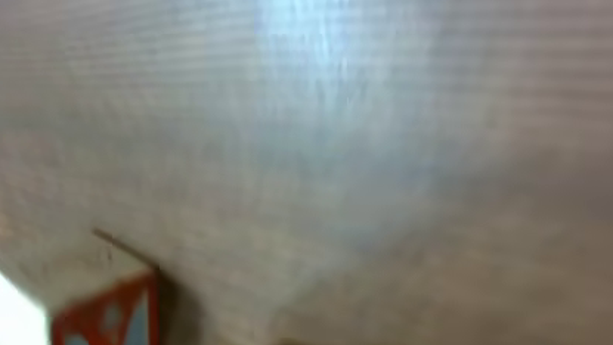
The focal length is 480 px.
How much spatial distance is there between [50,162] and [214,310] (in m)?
0.070

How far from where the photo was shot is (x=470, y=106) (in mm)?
65

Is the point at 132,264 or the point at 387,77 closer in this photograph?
the point at 387,77

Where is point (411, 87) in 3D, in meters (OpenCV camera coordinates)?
(0.014, -0.012, 0.069)

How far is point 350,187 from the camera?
7.7 cm

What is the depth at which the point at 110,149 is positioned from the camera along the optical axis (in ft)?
0.372

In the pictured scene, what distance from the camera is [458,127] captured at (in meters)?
0.066

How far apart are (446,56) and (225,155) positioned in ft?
0.145

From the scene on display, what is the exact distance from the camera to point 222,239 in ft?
0.318

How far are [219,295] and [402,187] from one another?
0.050 m

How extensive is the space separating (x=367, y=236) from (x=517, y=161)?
0.025m

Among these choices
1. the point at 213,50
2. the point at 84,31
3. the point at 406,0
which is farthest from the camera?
the point at 84,31

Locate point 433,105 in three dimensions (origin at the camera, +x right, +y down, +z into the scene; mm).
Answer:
(17, -9, 68)

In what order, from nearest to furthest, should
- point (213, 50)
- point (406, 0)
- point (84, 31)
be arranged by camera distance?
point (406, 0)
point (213, 50)
point (84, 31)

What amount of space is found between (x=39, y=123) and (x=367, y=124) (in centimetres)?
10.4

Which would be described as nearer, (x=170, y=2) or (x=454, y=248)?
(x=454, y=248)

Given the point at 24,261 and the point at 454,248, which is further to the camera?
the point at 24,261

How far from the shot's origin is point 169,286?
11.1cm

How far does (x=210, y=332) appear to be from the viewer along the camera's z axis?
0.106 meters

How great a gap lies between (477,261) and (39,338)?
8.6 centimetres

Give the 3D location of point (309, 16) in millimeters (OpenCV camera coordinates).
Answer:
(0, -24, 75)

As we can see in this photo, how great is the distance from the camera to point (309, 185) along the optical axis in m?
0.082

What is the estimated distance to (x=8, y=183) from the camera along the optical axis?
0.153m
